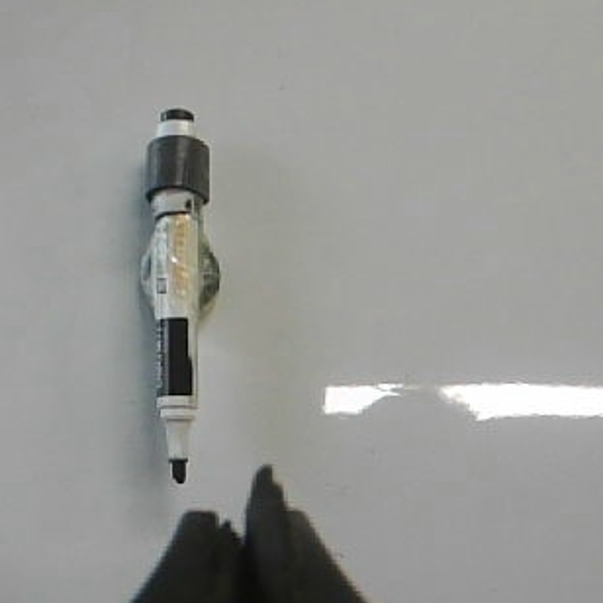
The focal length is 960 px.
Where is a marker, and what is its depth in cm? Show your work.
Location: (175, 288)
Endpoints: (181, 110), (181, 482)
Size in pixels = 482 − 110 = 372 px
Real size ≈ 13.8 cm
Depth = focal length × real size ÷ size in pixels = 960 × 13.8 ÷ 372 = 35.6 cm
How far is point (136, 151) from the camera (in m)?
0.38
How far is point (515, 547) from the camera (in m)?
0.36
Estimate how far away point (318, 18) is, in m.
0.39
